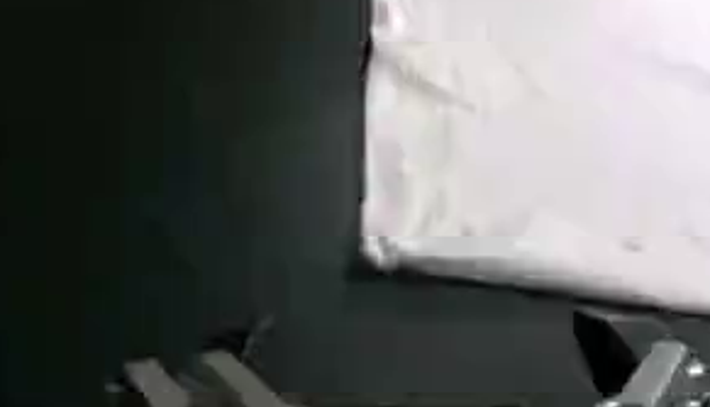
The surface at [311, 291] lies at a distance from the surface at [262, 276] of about 2.0 centimeters.
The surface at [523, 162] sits 41.2 centimeters from the camera.
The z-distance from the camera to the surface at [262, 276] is 32.8 centimeters.
